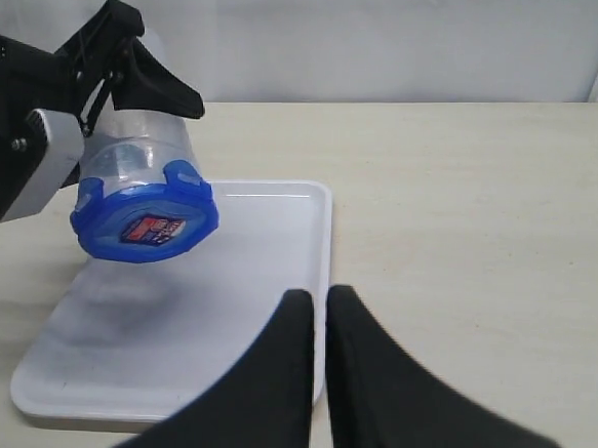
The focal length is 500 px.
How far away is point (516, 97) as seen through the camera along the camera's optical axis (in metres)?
0.673

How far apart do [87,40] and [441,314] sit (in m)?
0.294

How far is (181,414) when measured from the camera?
66 millimetres

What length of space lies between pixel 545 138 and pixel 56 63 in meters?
0.527

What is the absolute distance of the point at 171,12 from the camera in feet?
2.177

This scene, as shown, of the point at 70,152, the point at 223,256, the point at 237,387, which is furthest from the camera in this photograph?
the point at 223,256

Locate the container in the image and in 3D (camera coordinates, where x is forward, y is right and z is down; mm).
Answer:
(137, 150), at (282, -90, -41)

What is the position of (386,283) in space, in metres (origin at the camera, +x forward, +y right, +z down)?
(0.405, 0.069, 0.047)

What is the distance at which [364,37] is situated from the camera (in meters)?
0.647

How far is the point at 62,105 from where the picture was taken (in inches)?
10.64

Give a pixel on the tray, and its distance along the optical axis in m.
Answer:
(269,238), 0.457 m

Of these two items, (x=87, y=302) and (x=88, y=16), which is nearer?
(x=87, y=302)

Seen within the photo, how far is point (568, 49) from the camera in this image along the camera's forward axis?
62.2 centimetres

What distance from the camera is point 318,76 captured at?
2.268 ft

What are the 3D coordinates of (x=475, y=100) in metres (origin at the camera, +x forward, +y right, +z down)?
(0.683, 0.239, -0.167)

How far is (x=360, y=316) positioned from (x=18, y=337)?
13.99 inches

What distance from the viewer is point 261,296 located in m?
0.396

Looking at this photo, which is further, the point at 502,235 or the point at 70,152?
the point at 502,235

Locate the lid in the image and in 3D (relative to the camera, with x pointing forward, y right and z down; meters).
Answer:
(145, 221), at (0.288, -0.087, -0.001)

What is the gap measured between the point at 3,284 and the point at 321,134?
380mm
